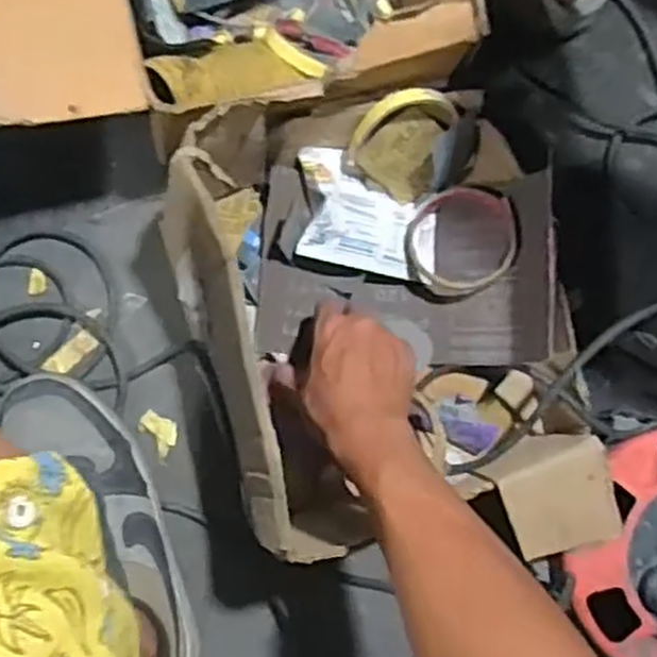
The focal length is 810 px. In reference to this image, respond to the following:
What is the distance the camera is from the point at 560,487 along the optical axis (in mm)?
645

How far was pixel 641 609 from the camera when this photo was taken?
65.3 cm

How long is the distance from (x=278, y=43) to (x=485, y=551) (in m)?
0.443

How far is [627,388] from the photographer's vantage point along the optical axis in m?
0.754

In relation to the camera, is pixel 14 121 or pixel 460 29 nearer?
pixel 14 121

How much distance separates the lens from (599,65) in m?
0.791

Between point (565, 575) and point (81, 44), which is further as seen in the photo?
point (565, 575)

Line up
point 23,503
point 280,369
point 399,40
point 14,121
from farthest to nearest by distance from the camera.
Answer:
point 280,369 > point 399,40 > point 14,121 > point 23,503

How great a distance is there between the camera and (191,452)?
0.683 metres

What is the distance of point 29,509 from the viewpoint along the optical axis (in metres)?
0.303

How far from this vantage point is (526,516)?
64.1 centimetres

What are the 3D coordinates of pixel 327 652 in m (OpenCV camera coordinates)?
(-0.002, 0.269, 0.662)

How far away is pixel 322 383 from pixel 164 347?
0.592 ft

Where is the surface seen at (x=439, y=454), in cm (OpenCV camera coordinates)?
(8.5, 10.0, 64.7)

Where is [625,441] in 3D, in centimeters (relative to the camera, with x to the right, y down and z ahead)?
(23.6, 9.3, 67.8)

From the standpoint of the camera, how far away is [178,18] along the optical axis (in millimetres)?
649

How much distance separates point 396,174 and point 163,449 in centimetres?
30.2

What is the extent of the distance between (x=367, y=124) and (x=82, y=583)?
17.70 inches

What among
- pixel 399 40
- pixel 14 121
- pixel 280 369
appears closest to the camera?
pixel 14 121

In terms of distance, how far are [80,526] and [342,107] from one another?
42.0cm

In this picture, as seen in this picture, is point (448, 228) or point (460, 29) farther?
point (448, 228)

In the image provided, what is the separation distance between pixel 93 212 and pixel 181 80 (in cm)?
15.4

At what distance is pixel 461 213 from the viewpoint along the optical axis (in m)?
0.703
